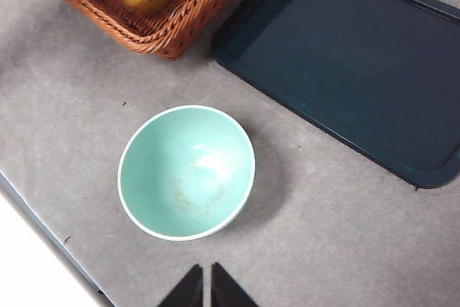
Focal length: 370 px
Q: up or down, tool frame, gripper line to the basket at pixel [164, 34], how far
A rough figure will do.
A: 0.08 metres up.
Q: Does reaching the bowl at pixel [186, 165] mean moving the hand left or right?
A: Left.
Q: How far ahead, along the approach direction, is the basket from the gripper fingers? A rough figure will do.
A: About 0.27 metres.
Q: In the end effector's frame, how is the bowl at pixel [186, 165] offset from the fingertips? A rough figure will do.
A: 0.02 metres left, 0.04 metres down, 0.24 metres forward.
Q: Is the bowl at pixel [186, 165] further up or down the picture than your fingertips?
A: Up.
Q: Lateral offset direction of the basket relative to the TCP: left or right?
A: Left.
